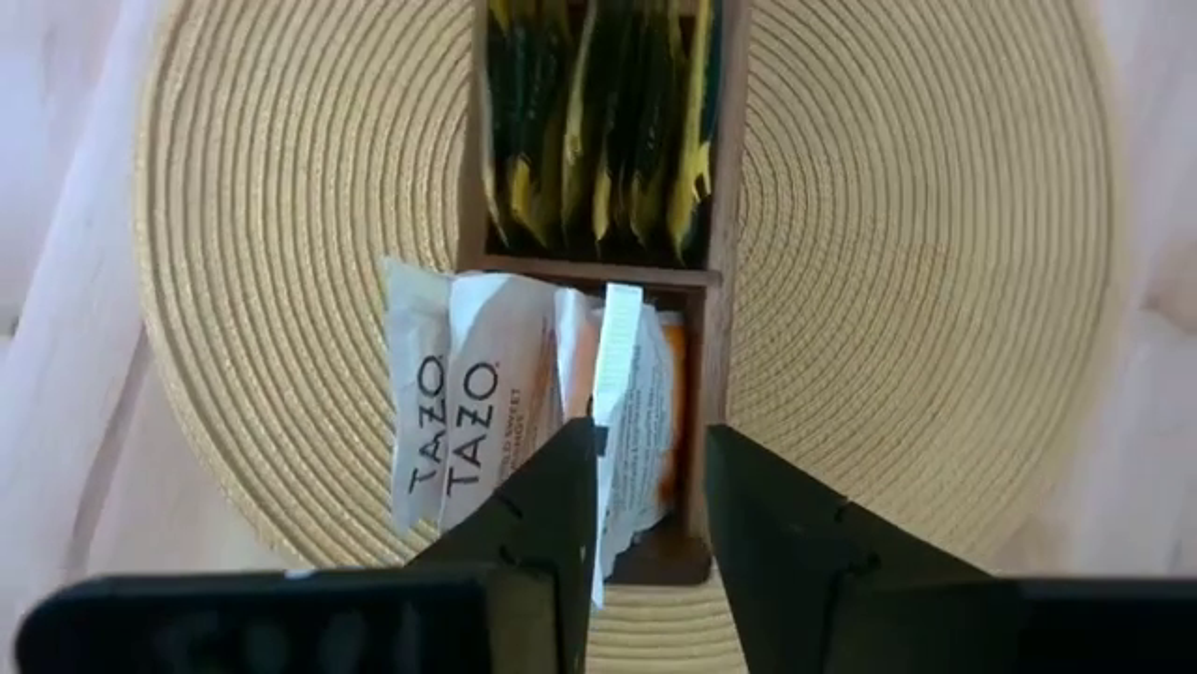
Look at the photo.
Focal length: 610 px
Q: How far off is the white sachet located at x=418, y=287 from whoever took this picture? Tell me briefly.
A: 14.5 cm from the camera.
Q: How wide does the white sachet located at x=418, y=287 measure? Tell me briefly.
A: Close to 1.2 cm.
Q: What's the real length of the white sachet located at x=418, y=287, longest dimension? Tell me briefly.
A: around 6.1 cm
